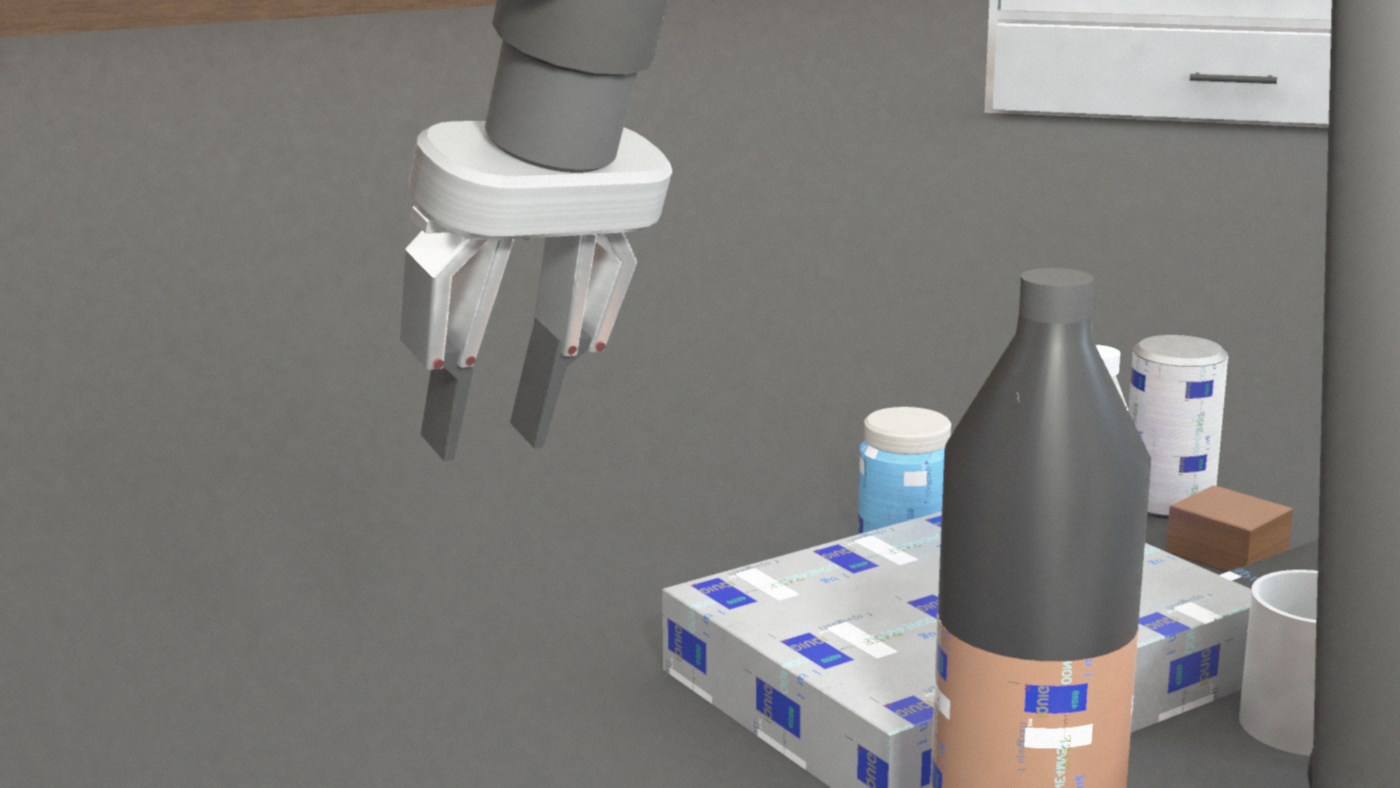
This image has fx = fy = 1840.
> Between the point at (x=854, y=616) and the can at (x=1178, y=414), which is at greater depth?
The can at (x=1178, y=414).
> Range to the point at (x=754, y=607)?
1.07m, roughly.
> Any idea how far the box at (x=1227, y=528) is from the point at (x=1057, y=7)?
Somewhere around 1.79m.
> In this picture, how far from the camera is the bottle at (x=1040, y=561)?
I'd say 0.76m.
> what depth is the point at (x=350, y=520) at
Roughly 1.34m from the viewpoint.
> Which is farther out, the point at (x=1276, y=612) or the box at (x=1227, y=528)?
Looks like the box at (x=1227, y=528).
